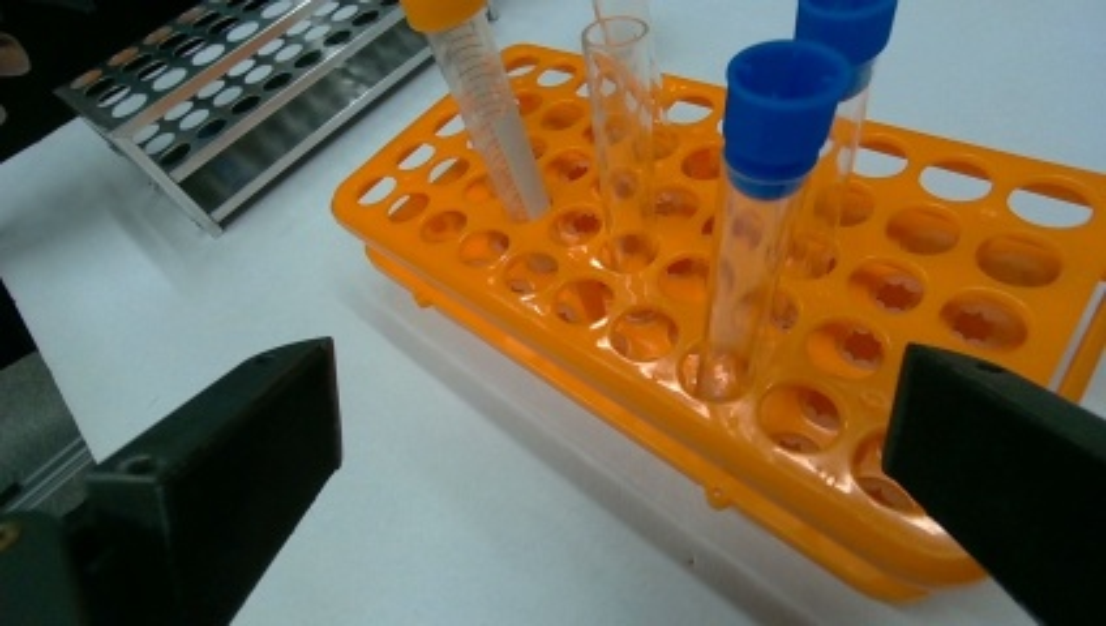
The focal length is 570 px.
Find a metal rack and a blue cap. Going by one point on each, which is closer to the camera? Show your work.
Metal rack: at (220, 97), depth ≈ 32.7 cm
Blue cap: at (789, 76), depth ≈ 8.6 cm
Comparison: 8.6 < 32.7
Answer: blue cap
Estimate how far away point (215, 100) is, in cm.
32.6
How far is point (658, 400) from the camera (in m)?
0.14
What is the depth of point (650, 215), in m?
0.17
